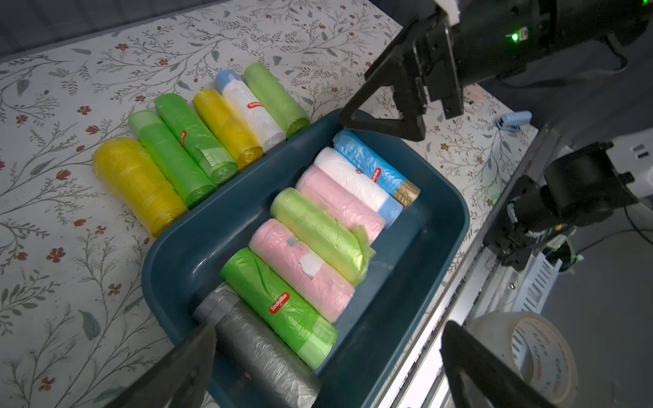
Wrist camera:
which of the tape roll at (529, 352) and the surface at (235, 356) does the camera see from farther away the tape roll at (529, 352)
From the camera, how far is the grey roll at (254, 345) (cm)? The camera is 22.8 cm from the grey roll at (254, 345).
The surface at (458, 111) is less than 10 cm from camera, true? no
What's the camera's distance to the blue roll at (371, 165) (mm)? The depth is 350 mm.
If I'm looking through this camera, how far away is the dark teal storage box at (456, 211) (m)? I'd say 0.324 m.
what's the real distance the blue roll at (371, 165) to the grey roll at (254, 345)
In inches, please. My estimate is 10.4 in.
